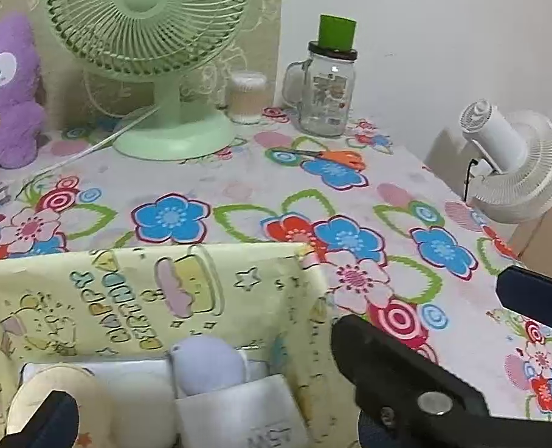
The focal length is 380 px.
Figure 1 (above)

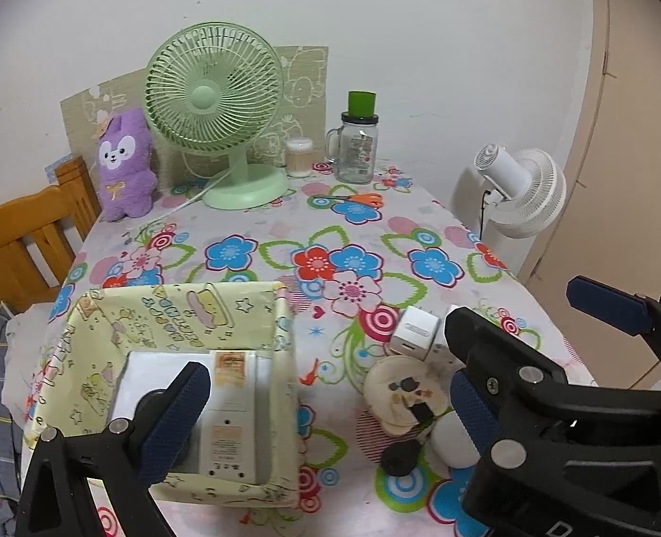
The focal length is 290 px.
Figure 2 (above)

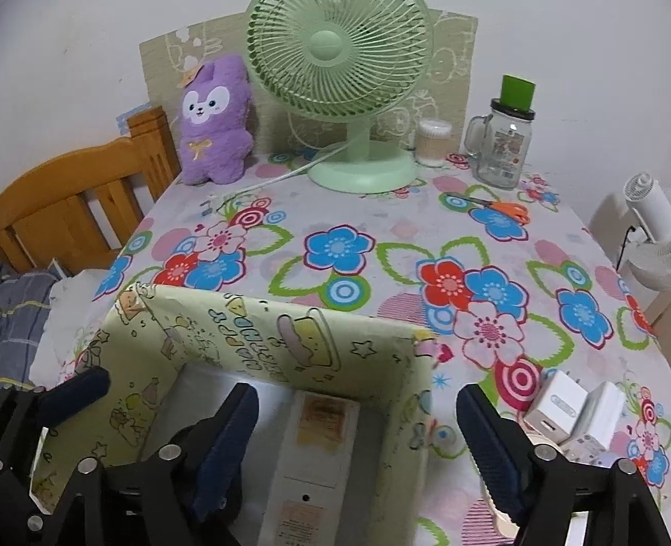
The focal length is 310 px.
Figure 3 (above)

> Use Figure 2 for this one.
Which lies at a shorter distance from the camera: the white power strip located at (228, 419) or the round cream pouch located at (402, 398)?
The white power strip.
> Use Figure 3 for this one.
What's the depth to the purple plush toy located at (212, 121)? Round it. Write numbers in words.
Forty-two centimetres.
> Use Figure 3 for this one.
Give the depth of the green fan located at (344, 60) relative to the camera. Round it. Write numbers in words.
Twenty-seven centimetres.
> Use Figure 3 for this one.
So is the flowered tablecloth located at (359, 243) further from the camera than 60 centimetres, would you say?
No.
